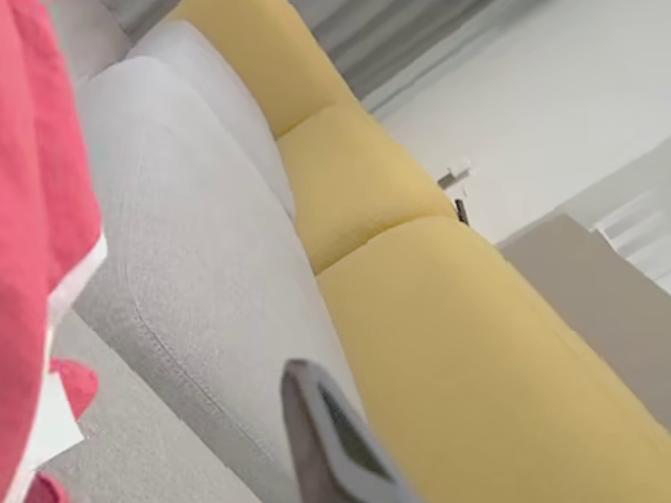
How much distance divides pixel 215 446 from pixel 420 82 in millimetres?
2986

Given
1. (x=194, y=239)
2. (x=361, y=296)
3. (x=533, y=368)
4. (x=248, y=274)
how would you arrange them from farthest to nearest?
(x=361, y=296)
(x=533, y=368)
(x=248, y=274)
(x=194, y=239)

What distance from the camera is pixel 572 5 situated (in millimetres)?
3112

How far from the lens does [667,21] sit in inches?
100.01

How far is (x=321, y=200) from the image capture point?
207.9 cm

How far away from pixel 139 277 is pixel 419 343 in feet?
2.549

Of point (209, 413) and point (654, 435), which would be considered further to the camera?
point (654, 435)

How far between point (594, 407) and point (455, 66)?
98.53 inches

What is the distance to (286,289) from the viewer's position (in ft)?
3.389

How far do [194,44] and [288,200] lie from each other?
591 mm

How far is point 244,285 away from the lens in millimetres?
834

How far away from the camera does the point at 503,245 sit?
6.742ft

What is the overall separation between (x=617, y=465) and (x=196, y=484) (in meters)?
0.694

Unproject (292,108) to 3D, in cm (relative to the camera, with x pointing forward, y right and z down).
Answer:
(281.7, -17.0, -53.7)

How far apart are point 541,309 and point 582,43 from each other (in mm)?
1686

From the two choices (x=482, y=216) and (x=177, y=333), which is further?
(x=482, y=216)

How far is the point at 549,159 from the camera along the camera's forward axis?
2.269 metres

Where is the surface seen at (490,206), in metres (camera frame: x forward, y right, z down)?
(2.238, 0.420, -0.121)

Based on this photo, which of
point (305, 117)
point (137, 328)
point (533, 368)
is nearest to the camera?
point (137, 328)

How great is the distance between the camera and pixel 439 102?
10.132 ft

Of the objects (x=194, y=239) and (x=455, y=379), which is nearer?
(x=194, y=239)

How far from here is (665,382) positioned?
1.422m

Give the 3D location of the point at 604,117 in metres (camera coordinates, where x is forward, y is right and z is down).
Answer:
(2.273, 0.714, -0.361)
